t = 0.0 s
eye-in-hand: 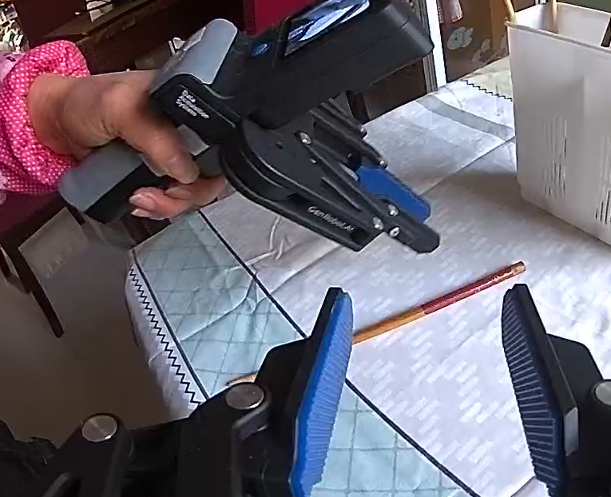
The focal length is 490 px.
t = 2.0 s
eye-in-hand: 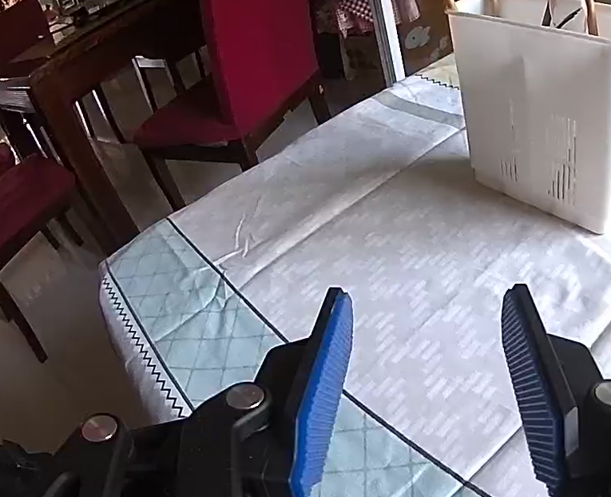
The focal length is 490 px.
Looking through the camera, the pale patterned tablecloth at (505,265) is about 33.2 cm away.
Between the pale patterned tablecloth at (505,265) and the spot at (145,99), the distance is 298.4 cm.
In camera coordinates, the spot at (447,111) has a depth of 51.1 cm.
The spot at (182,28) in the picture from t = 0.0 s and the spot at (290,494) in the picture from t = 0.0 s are 180.5 cm apart.
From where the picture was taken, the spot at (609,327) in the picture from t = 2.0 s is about 26.5 cm away.
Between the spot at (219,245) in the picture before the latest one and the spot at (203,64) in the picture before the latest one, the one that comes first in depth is the spot at (203,64) in the picture before the latest one.
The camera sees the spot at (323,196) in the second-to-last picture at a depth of 22.6 cm.
